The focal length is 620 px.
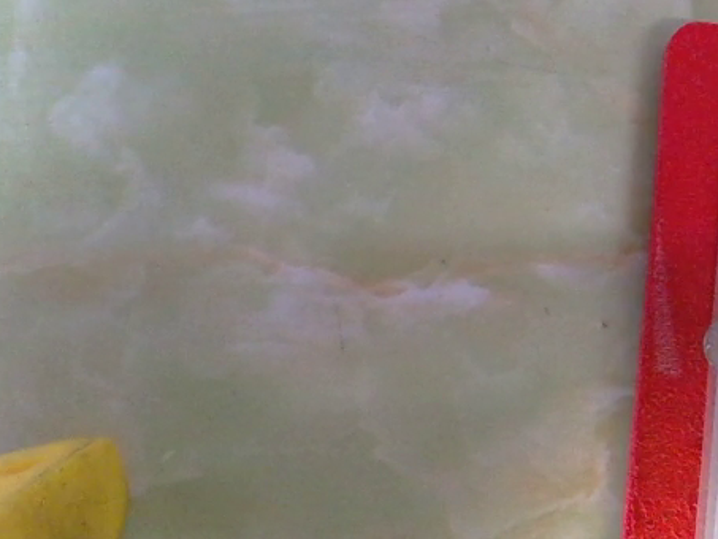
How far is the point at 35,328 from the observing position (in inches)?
4.02

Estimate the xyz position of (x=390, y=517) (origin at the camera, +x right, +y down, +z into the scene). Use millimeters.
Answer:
(5, 39, 100)

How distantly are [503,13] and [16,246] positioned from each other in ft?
0.291

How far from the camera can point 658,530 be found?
9.8 cm

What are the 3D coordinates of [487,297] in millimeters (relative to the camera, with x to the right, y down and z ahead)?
(21, 5, 102)

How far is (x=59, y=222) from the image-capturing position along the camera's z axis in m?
0.103

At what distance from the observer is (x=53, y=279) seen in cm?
10.2

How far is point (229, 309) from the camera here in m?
0.102

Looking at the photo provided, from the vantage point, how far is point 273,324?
0.334 ft

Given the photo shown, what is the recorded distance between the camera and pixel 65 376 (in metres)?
0.102

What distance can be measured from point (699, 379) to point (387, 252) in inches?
2.16

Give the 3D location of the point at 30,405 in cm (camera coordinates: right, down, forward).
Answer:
(-5.0, 2.1, 10.1)

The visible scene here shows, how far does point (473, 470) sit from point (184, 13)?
8.9 cm

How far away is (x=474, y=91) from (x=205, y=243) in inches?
2.02

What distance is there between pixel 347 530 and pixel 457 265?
0.148 feet

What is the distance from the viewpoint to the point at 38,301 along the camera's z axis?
0.102m

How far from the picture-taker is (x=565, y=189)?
0.103 meters
